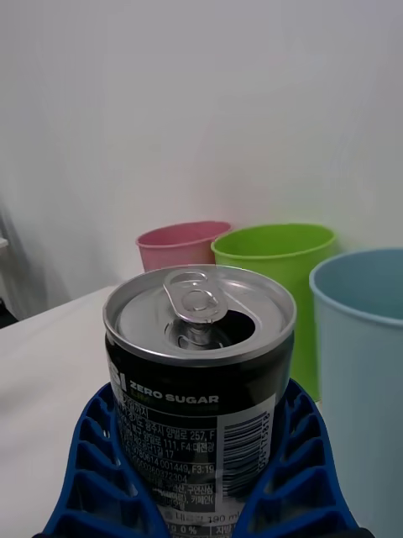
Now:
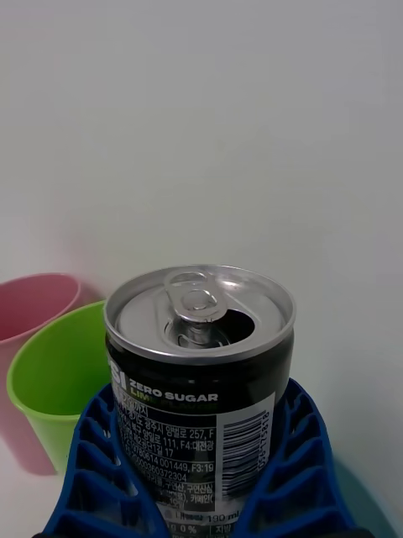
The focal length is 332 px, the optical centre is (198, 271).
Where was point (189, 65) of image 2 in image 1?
[355, 42]
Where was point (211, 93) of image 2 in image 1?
[370, 57]
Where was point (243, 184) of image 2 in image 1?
[387, 112]
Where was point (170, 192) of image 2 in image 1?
[325, 132]
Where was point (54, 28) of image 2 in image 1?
[247, 36]
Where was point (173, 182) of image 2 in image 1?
[329, 124]
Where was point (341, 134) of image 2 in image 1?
out of view
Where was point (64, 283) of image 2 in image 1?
[210, 227]
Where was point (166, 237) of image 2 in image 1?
[316, 167]
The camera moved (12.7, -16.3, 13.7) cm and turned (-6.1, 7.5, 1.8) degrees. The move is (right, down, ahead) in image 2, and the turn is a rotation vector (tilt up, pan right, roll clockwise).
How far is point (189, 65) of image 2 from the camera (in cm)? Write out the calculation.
Match in image 1: (355, 42)
Lens distortion: too large to triangulate
Estimated depth: about 22.0 cm
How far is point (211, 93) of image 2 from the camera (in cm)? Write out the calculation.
Match in image 1: (370, 57)
Lens distortion: too large to triangulate
Estimated depth: about 21.9 cm
